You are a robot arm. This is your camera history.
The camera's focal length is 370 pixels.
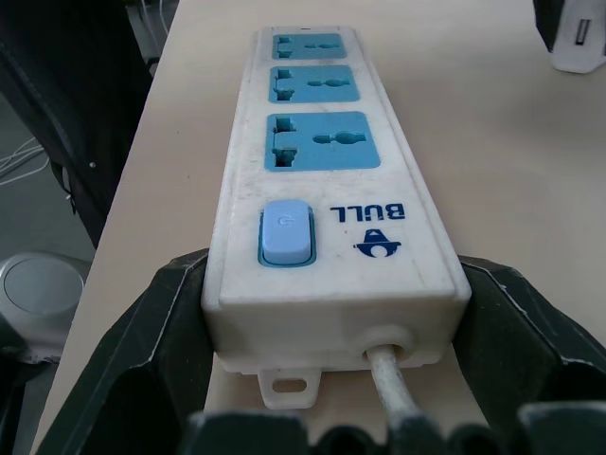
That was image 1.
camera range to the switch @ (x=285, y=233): 81 millimetres.
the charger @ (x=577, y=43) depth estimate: 191 millimetres.
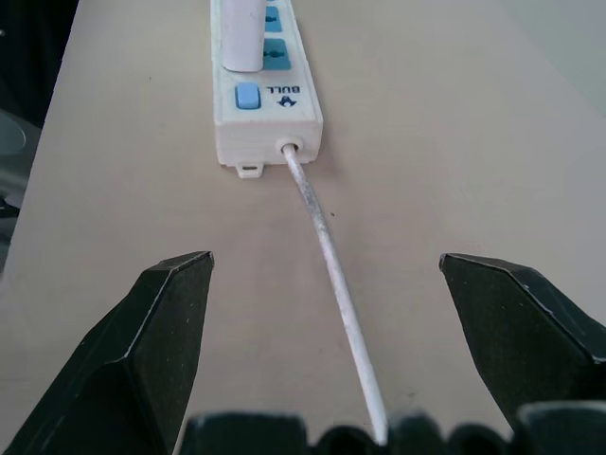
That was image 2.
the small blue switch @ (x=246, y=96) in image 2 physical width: 12 millimetres.
